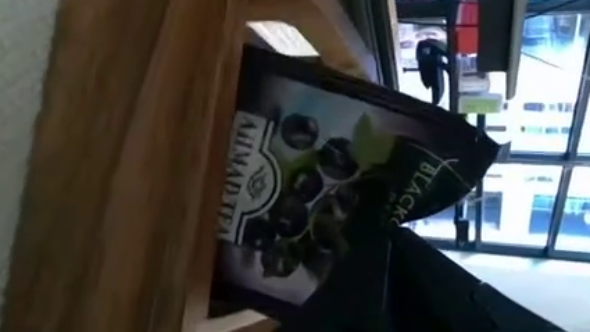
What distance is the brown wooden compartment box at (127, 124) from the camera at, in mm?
110 mm
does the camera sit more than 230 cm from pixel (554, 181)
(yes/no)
Yes
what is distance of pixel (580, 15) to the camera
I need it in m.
2.980 m
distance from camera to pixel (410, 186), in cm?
11.6 cm
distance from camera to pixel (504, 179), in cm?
405.8 cm
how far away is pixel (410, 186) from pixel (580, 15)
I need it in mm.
3666 mm
